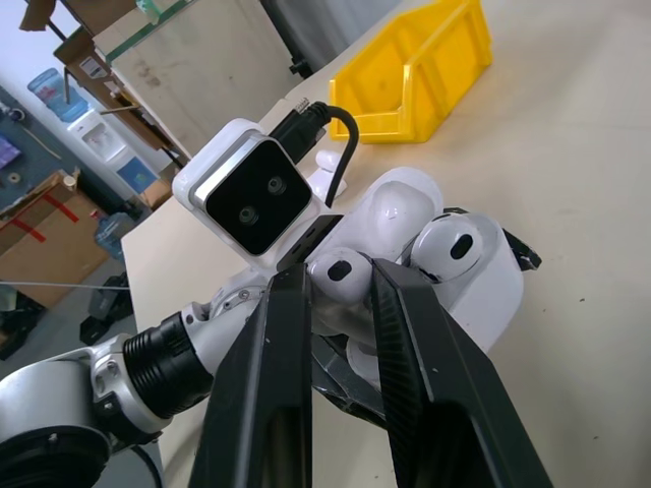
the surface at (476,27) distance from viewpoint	386 millimetres.
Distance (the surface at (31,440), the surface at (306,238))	168 millimetres.
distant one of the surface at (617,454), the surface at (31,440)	The surface at (31,440).
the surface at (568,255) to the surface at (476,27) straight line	271 millimetres.
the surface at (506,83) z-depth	378 millimetres.
